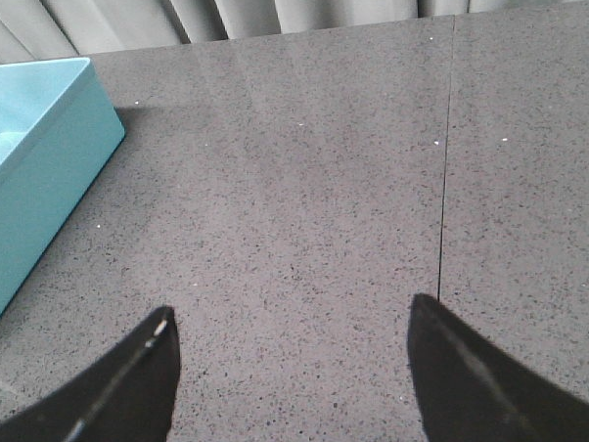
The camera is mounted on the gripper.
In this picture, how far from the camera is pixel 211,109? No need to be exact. Roughly 59 cm from the viewpoint.
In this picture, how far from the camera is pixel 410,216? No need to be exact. Roughly 41 cm from the viewpoint.
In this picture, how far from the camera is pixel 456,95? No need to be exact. Roughly 50 cm from the viewpoint.
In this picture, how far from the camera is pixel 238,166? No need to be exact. Roughly 51 cm from the viewpoint.
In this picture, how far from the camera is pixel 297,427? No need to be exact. Roughly 33 cm from the viewpoint.
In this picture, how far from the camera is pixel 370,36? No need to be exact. Roughly 61 cm from the viewpoint.
